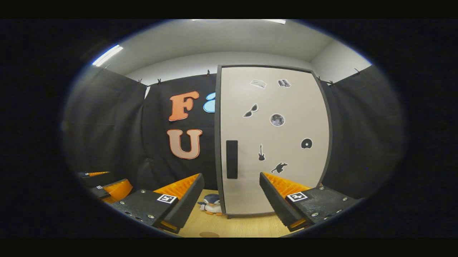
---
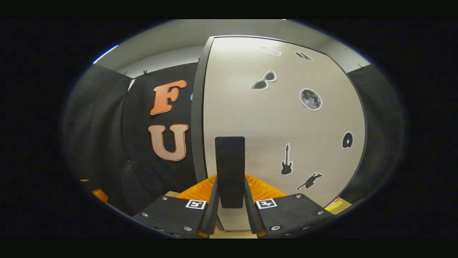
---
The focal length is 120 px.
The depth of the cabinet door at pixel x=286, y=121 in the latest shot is 15 cm.
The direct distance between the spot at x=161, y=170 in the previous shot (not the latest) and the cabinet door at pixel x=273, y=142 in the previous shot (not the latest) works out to 109 cm.
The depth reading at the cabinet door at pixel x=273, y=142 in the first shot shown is 32 cm.
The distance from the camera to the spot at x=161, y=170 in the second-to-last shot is 93 cm.
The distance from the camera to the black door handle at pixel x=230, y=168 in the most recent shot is 12 cm.
